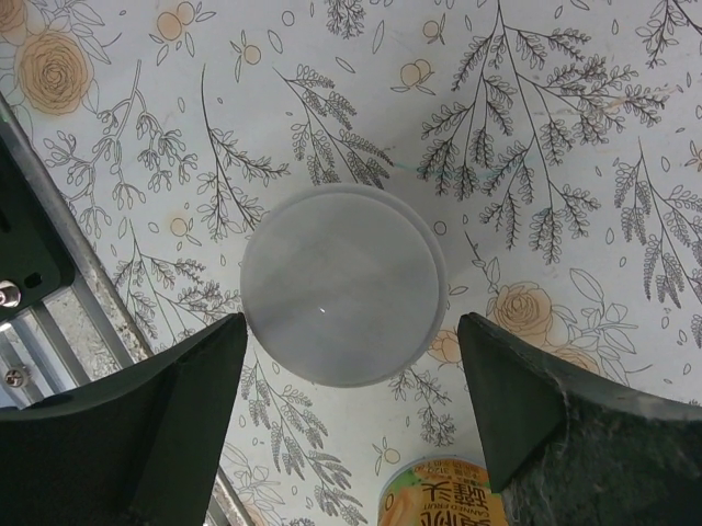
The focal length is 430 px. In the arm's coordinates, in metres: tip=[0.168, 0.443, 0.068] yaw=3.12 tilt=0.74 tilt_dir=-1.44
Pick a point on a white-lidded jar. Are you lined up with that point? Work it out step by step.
White-lidded jar: pixel (342, 283)
Going straight down, the gripper lands at: (353, 321)
Error right in the picture ≈ 0.000 m
Error up in the picture ≈ 0.016 m
Picture right, in the arm's axes = (cos(yaw), sin(yaw)) = (cos(3.12), sin(3.12)) = (-1.000, 0.022)
Picture up, in the arm's axes = (-sin(yaw), cos(yaw)) = (-0.022, -1.000)
Move = error right * picture right + error up * picture up = 0.000 * (-1.000, 0.022) + 0.016 * (-0.022, -1.000) = (0.000, -0.016) m
Goal = tip + move = (0.168, 0.443) + (0.000, -0.016) = (0.168, 0.427) m
Length of the move = sqrt(0.000^2 + (-0.016)^2) = 0.016 m
Lined up (within 0.02 m)? 0.016 < 0.02, so yes
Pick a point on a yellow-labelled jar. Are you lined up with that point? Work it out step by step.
Yellow-labelled jar: pixel (444, 499)
Going straight down, the gripper lands at: (353, 321)
Error right in the picture ≈ 0.036 m
Error up in the picture ≈ -0.087 m
Picture right, in the arm's axes = (cos(yaw), sin(yaw)) = (cos(3.12), sin(3.12)) = (-1.000, 0.022)
Picture up, in the arm's axes = (-sin(yaw), cos(yaw)) = (-0.022, -1.000)
Move = error right * picture right + error up * picture up = 0.036 * (-1.000, 0.022) + (-0.087) * (-0.022, -1.000) = (-0.034, 0.088) m
Goal = tip + move = (0.168, 0.443) + (-0.034, 0.088) = (0.134, 0.531) m
Length of the move = sqrt((-0.034)^2 + 0.088^2) = 0.094 m
Lined up (within 0.02 m)? 0.094 >= 0.02, so no
